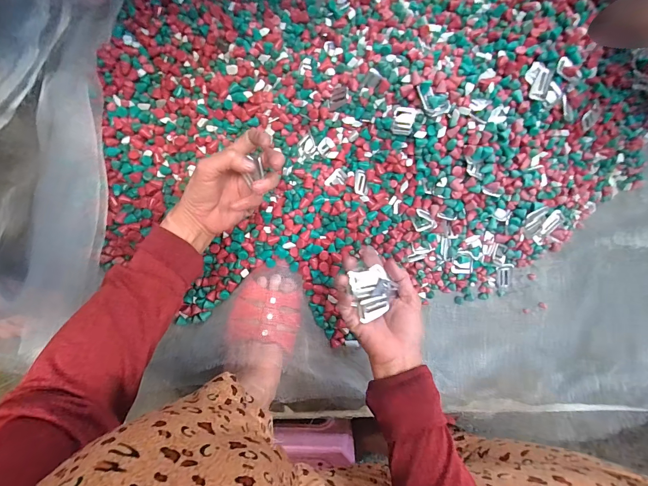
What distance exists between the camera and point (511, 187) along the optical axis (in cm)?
46.8

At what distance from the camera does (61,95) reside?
16.36 inches

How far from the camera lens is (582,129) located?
479 millimetres

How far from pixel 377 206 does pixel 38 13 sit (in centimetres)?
46.1

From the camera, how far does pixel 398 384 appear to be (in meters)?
0.335

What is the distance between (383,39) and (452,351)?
46.9 centimetres

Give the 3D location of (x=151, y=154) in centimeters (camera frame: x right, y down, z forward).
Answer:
(-24.3, -12.5, 45.3)

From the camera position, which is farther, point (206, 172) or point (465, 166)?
point (465, 166)

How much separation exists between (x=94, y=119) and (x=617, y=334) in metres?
0.851

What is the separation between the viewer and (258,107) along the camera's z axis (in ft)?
1.479

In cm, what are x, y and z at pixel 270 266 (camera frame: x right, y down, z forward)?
(-7.5, 3.3, 45.2)

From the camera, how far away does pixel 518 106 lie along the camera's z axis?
43.1 cm

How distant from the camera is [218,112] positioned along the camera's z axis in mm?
451

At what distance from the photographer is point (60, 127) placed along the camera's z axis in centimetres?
42.6

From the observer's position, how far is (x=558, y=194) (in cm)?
49.2

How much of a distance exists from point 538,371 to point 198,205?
58.1cm

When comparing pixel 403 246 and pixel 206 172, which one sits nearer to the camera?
pixel 206 172

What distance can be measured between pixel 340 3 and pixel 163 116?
0.983 ft

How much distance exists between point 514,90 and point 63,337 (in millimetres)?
580

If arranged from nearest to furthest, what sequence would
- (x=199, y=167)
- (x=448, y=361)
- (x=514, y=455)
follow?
(x=199, y=167) → (x=514, y=455) → (x=448, y=361)

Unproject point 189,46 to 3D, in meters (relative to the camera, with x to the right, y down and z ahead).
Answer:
(-0.191, -0.280, 0.456)

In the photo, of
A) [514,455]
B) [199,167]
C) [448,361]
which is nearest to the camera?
[199,167]
